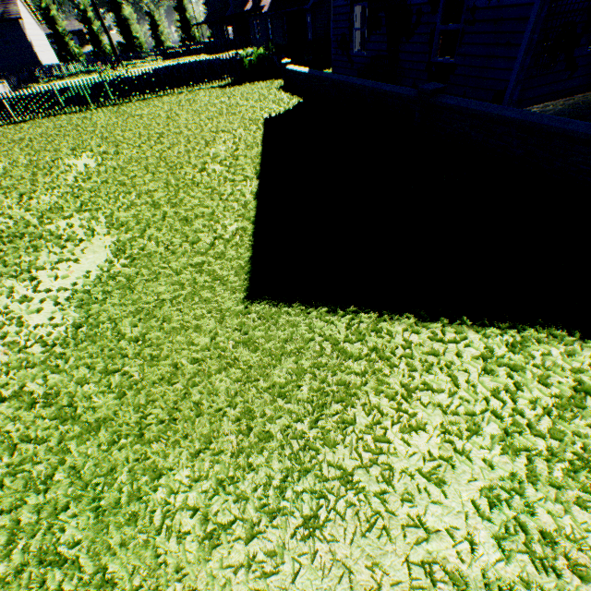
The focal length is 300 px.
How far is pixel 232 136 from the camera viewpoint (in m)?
9.40

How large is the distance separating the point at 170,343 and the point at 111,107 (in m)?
18.0

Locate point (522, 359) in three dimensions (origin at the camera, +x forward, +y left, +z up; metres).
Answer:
(2.70, -2.07, -0.59)

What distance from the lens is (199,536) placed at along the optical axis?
2045 millimetres

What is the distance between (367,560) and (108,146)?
1237cm

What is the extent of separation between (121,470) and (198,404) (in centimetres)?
73

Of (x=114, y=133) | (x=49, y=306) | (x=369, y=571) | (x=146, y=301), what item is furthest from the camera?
(x=114, y=133)

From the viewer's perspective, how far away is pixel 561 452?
213 cm

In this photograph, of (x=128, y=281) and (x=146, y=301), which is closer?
(x=146, y=301)

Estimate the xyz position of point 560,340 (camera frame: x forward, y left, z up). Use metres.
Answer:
(2.81, -2.52, -0.43)

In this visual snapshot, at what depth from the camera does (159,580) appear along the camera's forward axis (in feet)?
6.18

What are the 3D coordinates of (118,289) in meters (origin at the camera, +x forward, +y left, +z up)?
(4.17, 2.49, 0.08)

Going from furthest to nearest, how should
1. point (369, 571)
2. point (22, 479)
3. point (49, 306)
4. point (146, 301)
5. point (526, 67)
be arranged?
point (526, 67) → point (49, 306) → point (146, 301) → point (22, 479) → point (369, 571)

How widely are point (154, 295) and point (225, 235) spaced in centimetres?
156

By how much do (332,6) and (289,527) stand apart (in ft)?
60.0

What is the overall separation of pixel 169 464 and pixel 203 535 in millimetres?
616

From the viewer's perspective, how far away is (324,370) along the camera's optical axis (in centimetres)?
288

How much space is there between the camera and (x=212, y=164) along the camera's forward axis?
7574 mm

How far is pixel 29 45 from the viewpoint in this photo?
128 feet

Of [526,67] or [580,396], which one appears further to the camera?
[526,67]

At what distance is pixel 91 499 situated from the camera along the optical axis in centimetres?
221

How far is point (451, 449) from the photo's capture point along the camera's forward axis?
2273 mm

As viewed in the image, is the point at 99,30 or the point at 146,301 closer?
the point at 146,301
